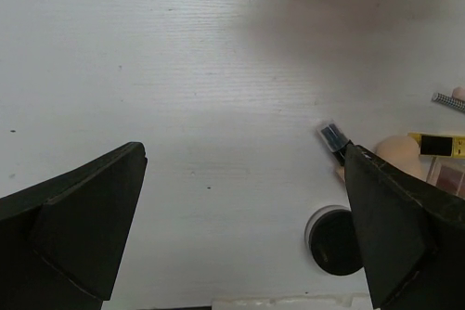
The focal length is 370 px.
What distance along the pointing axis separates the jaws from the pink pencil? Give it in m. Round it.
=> 0.18
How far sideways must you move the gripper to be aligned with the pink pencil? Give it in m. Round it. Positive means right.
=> 0.23
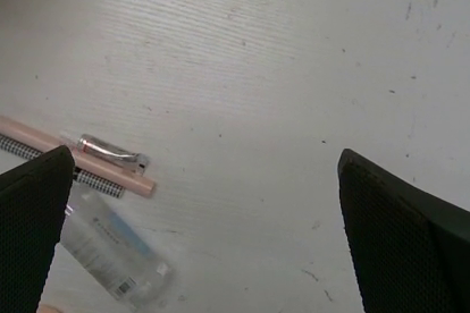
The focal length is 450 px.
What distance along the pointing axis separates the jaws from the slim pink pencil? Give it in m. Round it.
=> 0.12
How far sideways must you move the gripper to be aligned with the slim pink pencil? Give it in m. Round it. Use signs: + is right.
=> -0.15
